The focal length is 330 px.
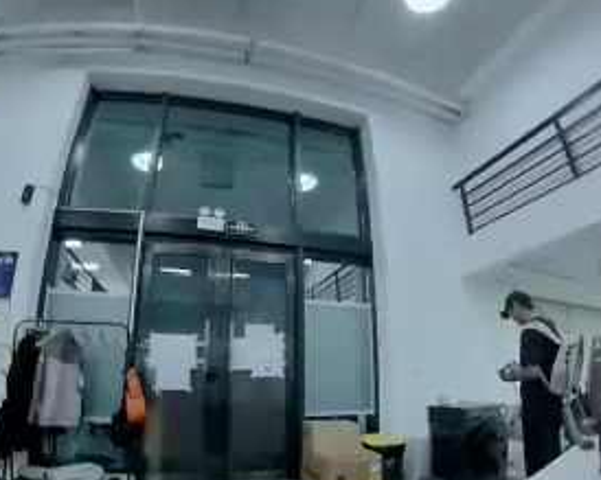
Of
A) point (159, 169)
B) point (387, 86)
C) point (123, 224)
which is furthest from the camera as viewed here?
point (387, 86)

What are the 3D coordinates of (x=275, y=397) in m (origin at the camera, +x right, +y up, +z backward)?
(-0.244, -1.552, -2.985)

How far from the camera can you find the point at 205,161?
390.0cm

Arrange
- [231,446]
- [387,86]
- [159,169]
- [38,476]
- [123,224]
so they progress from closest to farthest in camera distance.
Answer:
[38,476], [231,446], [123,224], [159,169], [387,86]

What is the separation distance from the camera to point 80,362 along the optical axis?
7.657ft

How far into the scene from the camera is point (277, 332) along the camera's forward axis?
327.5cm

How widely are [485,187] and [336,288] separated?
2.38 metres

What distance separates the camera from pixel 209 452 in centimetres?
257.3

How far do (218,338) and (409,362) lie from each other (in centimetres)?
203.6

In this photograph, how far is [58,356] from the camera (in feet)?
6.99

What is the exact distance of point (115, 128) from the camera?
146.45 inches

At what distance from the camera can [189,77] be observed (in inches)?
150.75

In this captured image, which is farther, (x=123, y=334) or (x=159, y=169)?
(x=159, y=169)

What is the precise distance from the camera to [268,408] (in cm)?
291.8

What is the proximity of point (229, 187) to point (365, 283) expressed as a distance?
1.97 metres

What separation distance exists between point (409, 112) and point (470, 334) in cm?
319.7

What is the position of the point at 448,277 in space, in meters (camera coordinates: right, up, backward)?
(1.837, -0.407, -3.913)

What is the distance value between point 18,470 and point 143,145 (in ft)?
11.86

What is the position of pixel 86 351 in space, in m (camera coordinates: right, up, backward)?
(-1.968, -0.944, -2.539)

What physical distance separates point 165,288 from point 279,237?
4.342 feet

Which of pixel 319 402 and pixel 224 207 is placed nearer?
pixel 319 402

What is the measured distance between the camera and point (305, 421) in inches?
108.55

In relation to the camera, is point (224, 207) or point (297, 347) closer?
point (297, 347)
